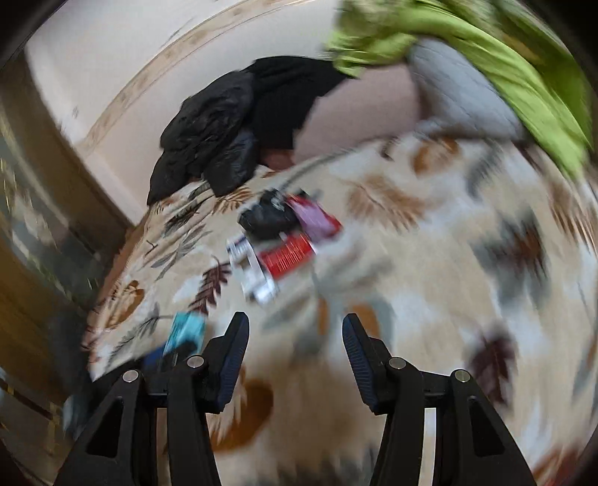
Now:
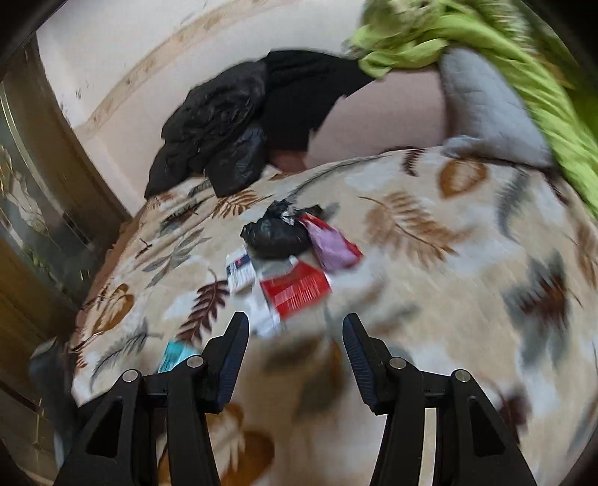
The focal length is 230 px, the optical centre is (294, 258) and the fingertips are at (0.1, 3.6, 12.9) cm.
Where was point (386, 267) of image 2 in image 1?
[365, 235]
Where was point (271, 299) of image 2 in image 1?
[266, 269]
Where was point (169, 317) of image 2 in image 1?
[178, 299]
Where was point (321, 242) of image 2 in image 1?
[306, 217]
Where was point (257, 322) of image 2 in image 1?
[254, 287]
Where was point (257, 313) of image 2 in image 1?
[254, 279]
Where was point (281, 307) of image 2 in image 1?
[275, 273]
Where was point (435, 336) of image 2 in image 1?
[411, 285]
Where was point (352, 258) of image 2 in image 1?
[332, 228]
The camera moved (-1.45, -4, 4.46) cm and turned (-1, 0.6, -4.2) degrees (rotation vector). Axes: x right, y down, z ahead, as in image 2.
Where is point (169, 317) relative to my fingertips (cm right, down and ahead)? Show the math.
Match in image 1: (178, 299)
Lens distortion: too large to triangulate
Depth ≈ 29.9 cm
Right of the camera ≈ -18.8 cm
Down from the camera ≈ 8.9 cm
Offset = (right, down, depth) - fingertips = (-18.8, 8.9, 29.9) - (0.1, 3.6, 12.9) = (-18.9, 5.3, 17.0) cm
If I closed now, would that point be between the fingertips? no
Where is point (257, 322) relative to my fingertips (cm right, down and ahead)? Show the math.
Match in image 1: (254, 287)
Lens distortion: small
With the camera's turn undone = (254, 287) rotated by (1, -0.6, 4.2) degrees = (250, 280)
Parallax in y = 280 - 322 = -42 px
Pixels from centre = 280 - 258 = 22 px
Depth = (focal length * move down - pixels from centre * move ahead) / parallax = (230 * (-4) - 22 * 4.46) / (-42) = (-920 - 98.12) / (-42) = -1018.12 / (-42) = 24.2 cm
Right of the camera ≈ -4.1 cm
Down from the camera ≈ 7.0 cm
Offset = (right, down, depth) - fingertips = (-4.1, 7.0, 24.2) - (0.1, 3.6, 12.9) = (-4.2, 3.4, 11.3) cm
If I closed now, would that point be between the fingertips? no
